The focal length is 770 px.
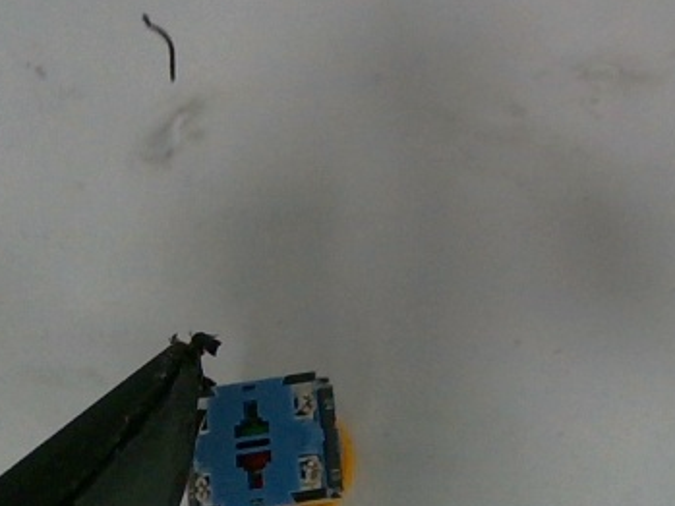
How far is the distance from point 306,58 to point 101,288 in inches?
4.60

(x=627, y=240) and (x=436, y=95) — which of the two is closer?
(x=627, y=240)

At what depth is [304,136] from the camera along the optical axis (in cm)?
29.8

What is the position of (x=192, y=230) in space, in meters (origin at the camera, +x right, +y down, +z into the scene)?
(-0.051, -0.008, 0.287)

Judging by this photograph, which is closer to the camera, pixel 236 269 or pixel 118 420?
pixel 118 420

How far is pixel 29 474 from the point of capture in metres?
0.08

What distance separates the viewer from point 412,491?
252mm

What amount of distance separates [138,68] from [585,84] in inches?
7.04

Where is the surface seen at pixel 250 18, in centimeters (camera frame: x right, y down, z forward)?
(-3.6, -9.7, 31.8)

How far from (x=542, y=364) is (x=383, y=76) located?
0.13m

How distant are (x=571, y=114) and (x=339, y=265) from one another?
0.11 m

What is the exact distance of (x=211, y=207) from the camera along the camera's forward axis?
29.0cm

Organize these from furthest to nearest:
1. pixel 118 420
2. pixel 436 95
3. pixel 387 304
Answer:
pixel 436 95, pixel 387 304, pixel 118 420

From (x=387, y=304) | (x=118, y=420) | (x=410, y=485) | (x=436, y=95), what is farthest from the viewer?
(x=436, y=95)

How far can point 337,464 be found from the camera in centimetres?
19.3

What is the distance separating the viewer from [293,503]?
181mm

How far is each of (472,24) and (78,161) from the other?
16.4 centimetres

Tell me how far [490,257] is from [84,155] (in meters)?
0.16

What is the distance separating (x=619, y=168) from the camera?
28.6 cm

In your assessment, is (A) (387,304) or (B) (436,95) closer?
(A) (387,304)

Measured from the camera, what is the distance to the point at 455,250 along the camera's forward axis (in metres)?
0.28

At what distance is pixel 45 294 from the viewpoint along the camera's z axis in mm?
282

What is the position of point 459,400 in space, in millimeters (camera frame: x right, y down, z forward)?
(41, 49, 261)
